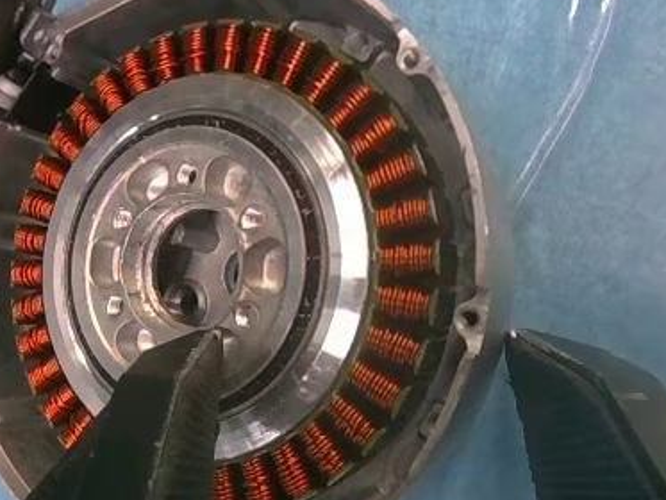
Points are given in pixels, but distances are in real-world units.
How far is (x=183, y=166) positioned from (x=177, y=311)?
0.079 ft

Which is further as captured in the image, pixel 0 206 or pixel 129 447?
pixel 0 206

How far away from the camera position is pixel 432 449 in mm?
95

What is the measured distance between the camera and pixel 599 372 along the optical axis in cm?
9.1

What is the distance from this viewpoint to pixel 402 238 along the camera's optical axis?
0.10 meters

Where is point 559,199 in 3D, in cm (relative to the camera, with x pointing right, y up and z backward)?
(3.6, 0.8, -11.4)

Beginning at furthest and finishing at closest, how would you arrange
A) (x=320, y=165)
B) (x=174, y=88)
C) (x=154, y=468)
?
(x=174, y=88) > (x=320, y=165) > (x=154, y=468)

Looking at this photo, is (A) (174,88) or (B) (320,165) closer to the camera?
(B) (320,165)

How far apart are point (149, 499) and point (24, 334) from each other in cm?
6.7

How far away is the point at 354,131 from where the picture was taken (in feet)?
0.35

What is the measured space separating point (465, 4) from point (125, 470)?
0.10 m

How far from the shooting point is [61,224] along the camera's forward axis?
121mm

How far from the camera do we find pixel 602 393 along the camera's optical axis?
8.6cm

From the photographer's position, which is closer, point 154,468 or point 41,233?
point 154,468

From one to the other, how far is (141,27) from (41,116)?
0.02 meters

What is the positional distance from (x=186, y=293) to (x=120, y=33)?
0.04 m

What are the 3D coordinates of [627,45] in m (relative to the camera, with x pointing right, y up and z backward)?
(0.046, 0.032, -0.114)

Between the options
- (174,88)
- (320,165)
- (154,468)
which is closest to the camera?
(154,468)

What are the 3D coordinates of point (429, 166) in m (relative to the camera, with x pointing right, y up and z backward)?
(0.014, 0.012, -0.104)

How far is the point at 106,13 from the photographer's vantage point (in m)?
0.11

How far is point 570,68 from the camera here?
117mm

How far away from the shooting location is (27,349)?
0.12m

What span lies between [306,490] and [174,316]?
3.6cm
